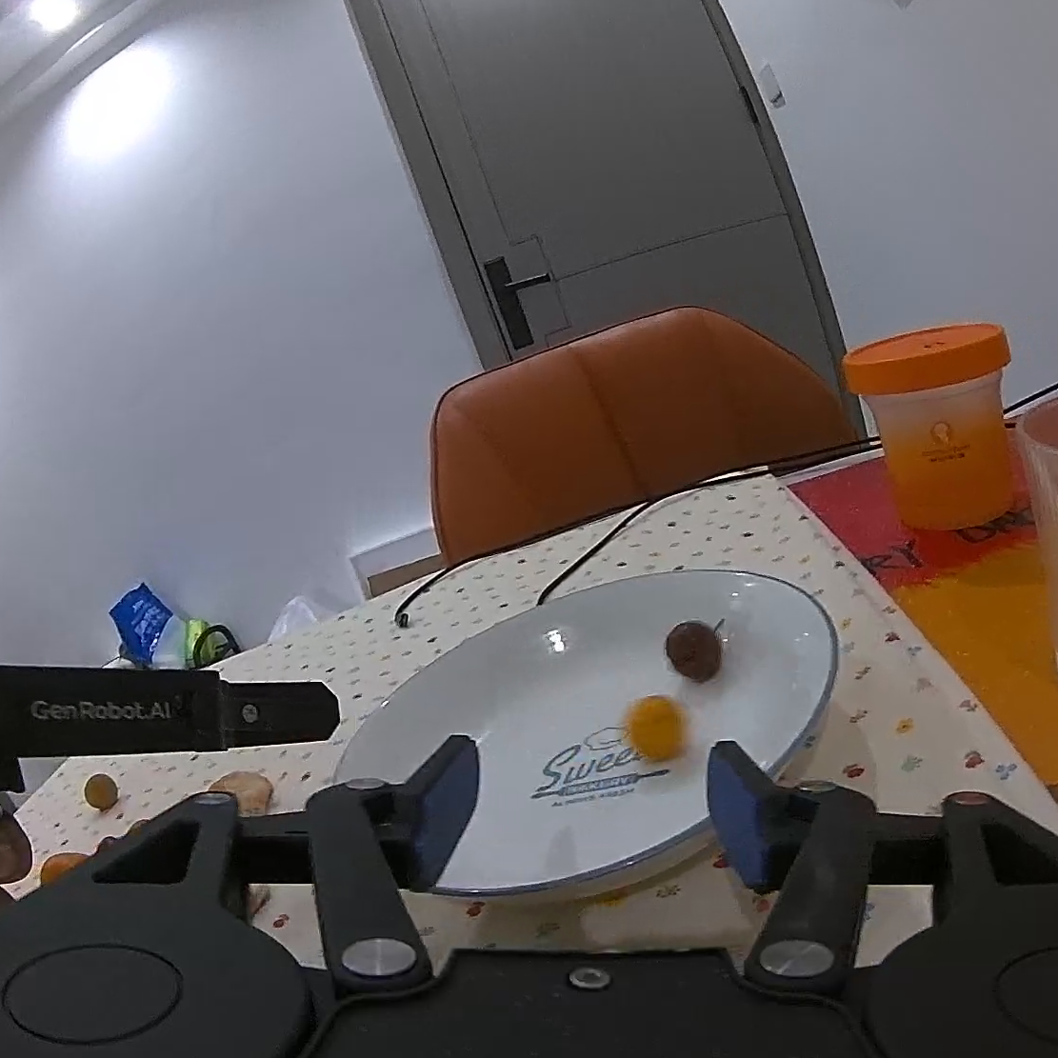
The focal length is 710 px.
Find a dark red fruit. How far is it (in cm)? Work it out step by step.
Location: (694, 650)
Endpoints: (693, 620), (693, 682)
Span in pixels = 682 - 620 = 62 px
Real span ≈ 2.7 cm
Depth = focal length · real span / span in pixels = 710 · 2.7 / 62 = 30.9 cm
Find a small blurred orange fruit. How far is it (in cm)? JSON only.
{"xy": [658, 727], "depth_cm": 26.9}
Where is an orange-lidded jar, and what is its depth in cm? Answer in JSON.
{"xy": [939, 427], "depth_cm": 35.5}
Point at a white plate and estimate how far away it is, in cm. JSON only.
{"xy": [799, 641], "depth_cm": 27.0}
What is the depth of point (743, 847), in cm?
9.9
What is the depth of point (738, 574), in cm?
32.5
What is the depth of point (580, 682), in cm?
34.6
